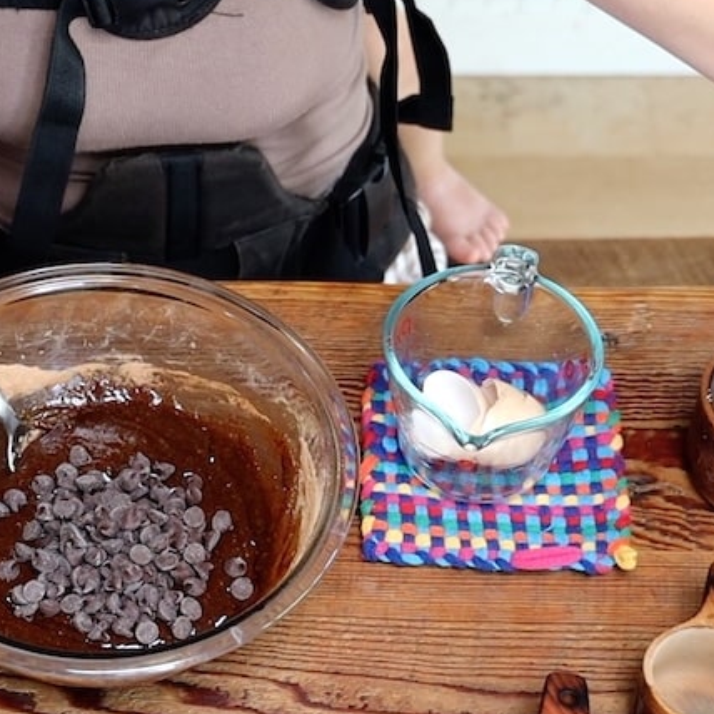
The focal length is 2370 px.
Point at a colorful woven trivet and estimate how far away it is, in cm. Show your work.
Position in the image: (506, 526)
Opposite edges: (359, 494), (631, 504)
Span in the image = sqrt((631 - 359)**2 + (504 - 494)**2) = 272 px
Actual span ~ 12.7 cm
Depth = focal length * actual span / span in the image = 2370 * 12.7 / 272 = 110.7 cm
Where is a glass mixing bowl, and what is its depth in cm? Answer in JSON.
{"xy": [97, 366], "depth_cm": 118.3}
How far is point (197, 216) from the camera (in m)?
1.317
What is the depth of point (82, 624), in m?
1.057
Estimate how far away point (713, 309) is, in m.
1.206
